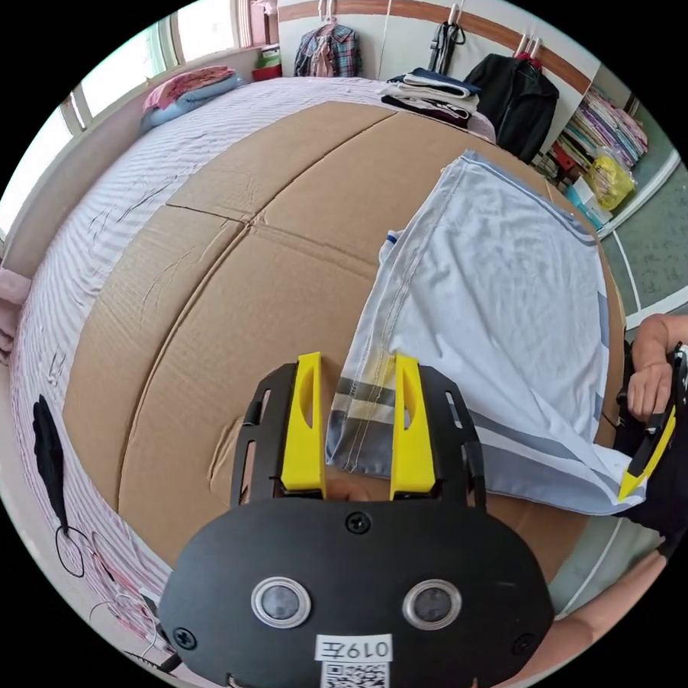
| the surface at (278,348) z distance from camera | 25.2 cm. |
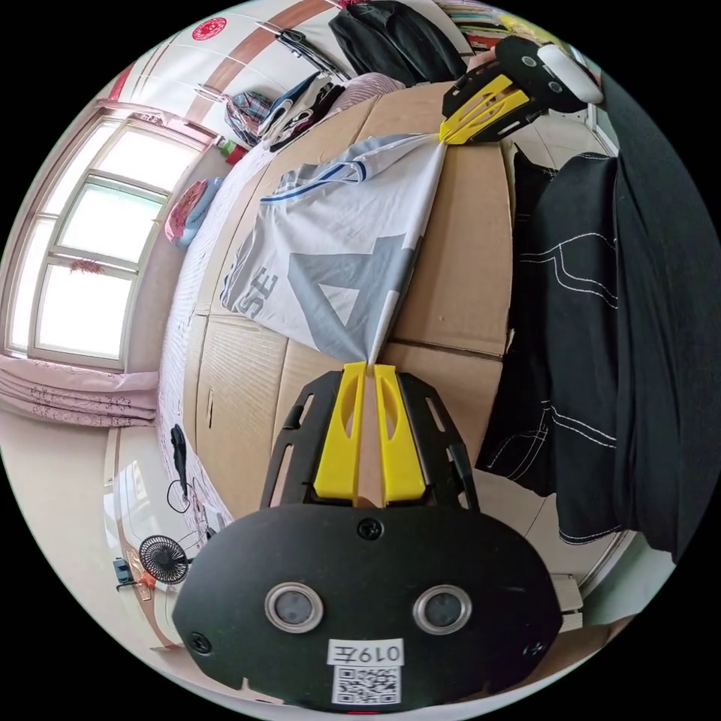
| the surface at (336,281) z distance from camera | 29.1 cm. |
